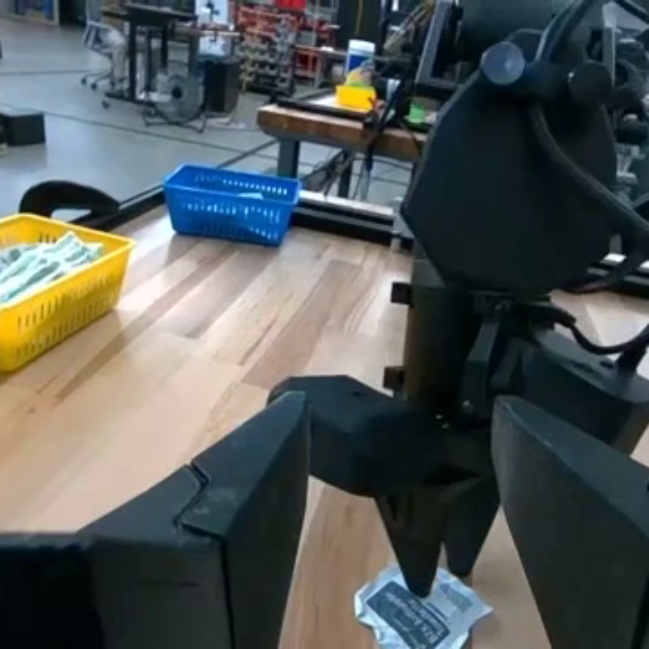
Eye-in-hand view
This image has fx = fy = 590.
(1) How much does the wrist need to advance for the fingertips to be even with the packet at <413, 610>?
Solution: About 11.6 centimeters
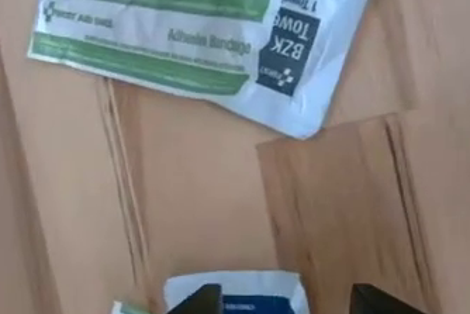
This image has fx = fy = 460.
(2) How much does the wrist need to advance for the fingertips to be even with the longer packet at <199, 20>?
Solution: About 4.1 centimeters
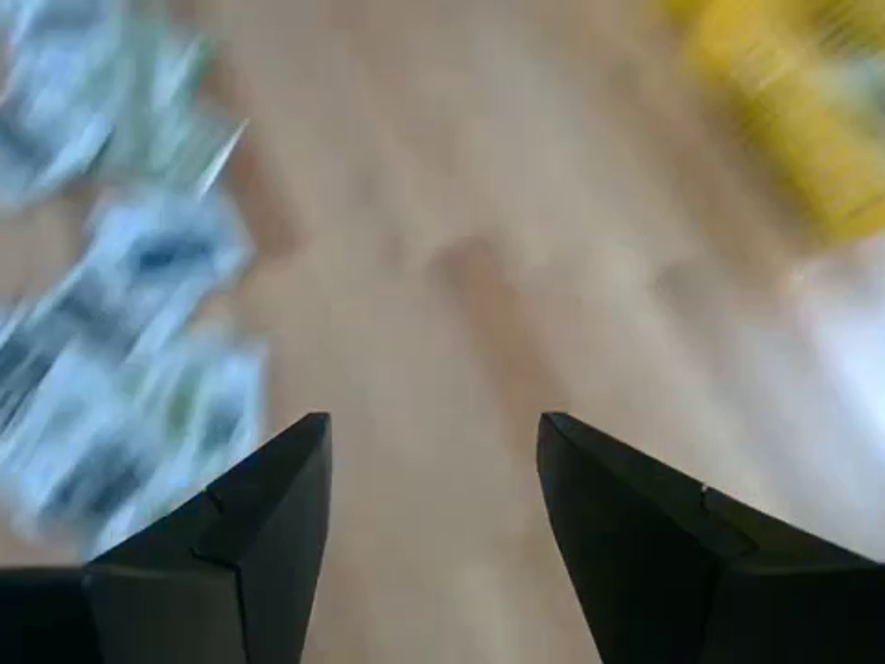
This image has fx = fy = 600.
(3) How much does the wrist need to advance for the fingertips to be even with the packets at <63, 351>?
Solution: About 10.6 centimeters
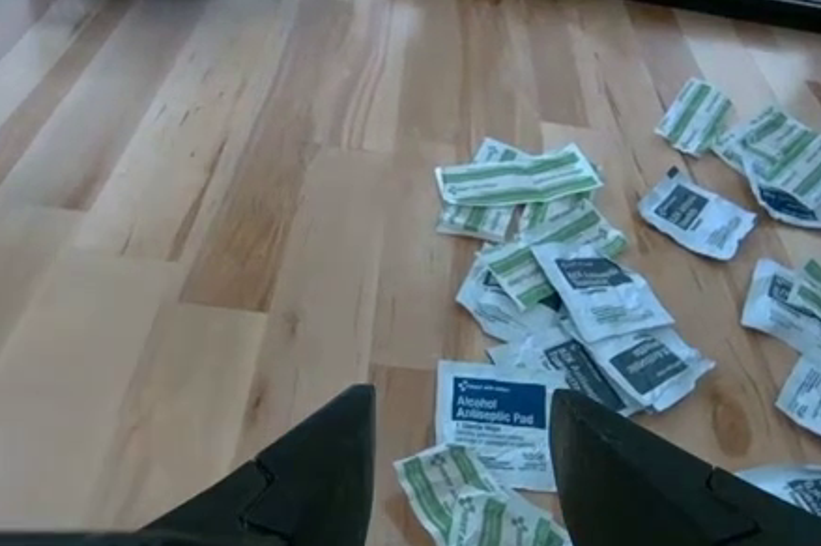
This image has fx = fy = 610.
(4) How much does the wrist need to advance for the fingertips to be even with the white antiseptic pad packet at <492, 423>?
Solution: About 11.0 centimeters
